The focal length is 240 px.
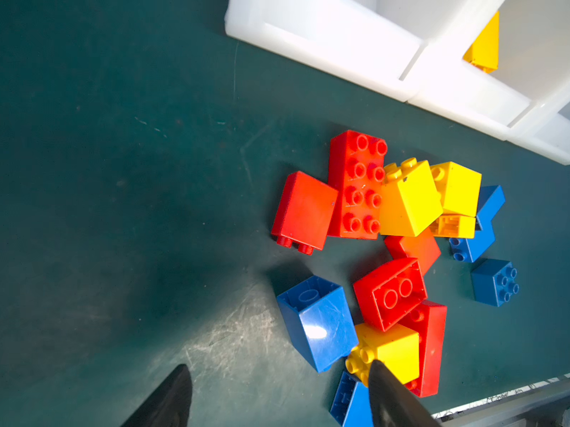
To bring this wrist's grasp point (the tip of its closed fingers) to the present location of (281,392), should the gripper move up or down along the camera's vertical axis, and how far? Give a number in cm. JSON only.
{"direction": "down", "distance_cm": 5.7}

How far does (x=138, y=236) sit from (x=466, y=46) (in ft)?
0.666

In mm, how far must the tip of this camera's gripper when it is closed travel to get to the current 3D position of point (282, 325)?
68

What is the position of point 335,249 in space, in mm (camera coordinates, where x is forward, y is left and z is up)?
(175, -37, -25)

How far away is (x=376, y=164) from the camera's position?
0.532 ft

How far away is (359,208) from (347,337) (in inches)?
2.96

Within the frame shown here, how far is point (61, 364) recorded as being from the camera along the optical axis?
10.8cm

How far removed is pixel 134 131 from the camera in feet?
0.399

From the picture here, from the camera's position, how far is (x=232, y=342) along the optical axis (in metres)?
0.142

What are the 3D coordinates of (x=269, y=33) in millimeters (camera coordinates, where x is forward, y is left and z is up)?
(118, 8, 79)

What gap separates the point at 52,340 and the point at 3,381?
23mm

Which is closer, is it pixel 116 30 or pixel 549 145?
pixel 116 30

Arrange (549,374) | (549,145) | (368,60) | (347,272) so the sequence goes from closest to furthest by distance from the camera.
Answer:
(368,60) → (347,272) → (549,145) → (549,374)

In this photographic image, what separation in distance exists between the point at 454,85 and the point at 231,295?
0.187 metres

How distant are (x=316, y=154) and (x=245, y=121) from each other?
52 millimetres

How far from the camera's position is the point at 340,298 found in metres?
0.138

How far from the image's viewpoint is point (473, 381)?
0.249 meters

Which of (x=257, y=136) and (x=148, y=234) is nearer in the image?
(x=148, y=234)

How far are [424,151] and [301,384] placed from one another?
199 millimetres

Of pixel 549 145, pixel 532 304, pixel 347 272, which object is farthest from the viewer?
pixel 532 304

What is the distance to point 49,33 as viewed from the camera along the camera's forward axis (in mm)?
108

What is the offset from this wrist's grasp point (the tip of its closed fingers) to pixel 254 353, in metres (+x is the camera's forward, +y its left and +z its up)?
(0.058, 0.016, -0.028)

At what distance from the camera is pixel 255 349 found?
0.488ft

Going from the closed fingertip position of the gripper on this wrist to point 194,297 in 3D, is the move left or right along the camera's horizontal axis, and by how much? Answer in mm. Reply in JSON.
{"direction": "left", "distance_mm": 48}

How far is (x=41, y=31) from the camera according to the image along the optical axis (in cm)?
10.7

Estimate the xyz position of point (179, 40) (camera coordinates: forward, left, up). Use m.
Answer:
(0.130, 0.056, 0.085)
